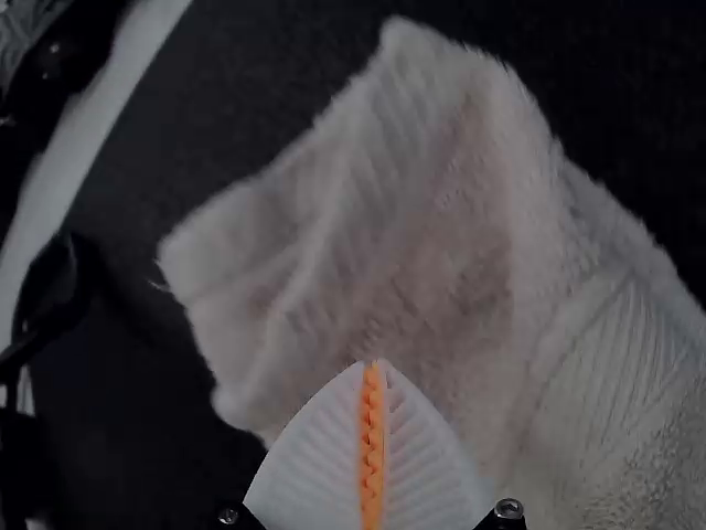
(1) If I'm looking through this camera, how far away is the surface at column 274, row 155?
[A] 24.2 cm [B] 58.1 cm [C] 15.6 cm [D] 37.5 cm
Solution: A
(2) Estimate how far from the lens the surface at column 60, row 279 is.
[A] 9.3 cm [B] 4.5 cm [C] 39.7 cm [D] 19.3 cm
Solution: C
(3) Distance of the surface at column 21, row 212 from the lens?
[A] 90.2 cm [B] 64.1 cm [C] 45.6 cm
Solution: B
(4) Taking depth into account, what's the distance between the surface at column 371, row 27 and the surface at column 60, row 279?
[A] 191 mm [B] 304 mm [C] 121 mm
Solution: B
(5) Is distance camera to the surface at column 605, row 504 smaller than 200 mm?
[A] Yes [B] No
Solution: A
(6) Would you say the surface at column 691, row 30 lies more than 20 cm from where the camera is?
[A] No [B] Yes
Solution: A
